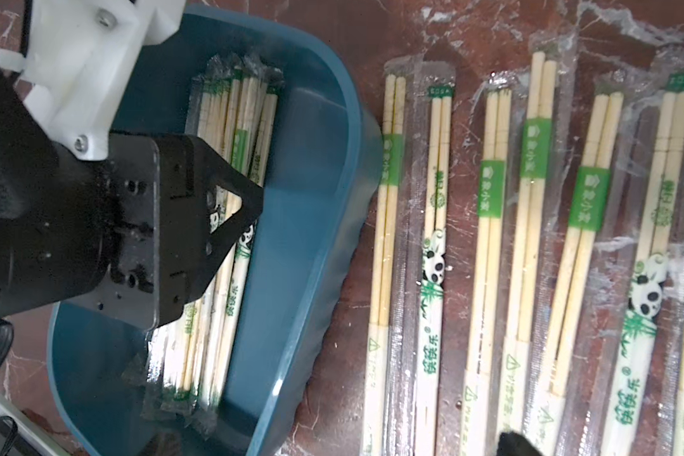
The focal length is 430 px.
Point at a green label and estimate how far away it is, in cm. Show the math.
Position in the image: (591, 191)
Endpoints: (584, 229), (595, 167)
Span in pixels = √((595 − 584)² + (229 − 167)²) = 63 px
True span ≈ 2.7 cm
Depth = focal length × true span / span in pixels = 430 × 2.7 / 63 = 18.4 cm
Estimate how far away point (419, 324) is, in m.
0.228
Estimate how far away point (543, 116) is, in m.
0.203
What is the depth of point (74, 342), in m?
0.270
